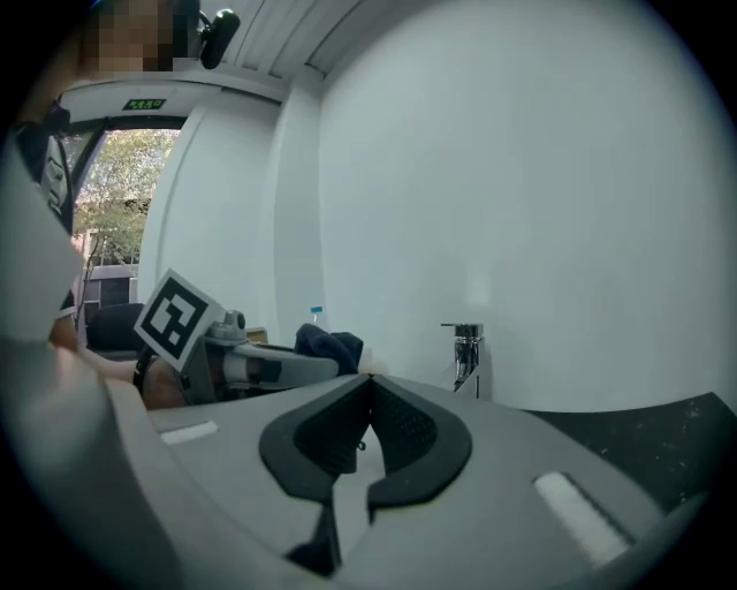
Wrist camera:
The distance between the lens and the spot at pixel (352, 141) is 21.4 inches.
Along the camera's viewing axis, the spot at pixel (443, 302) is 13.6 inches out.
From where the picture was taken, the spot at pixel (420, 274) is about 15.1 inches away.
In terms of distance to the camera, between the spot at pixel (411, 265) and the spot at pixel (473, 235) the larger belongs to the spot at pixel (411, 265).
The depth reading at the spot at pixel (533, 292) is 8.9 inches.
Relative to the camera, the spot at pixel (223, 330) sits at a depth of 5.0 inches.
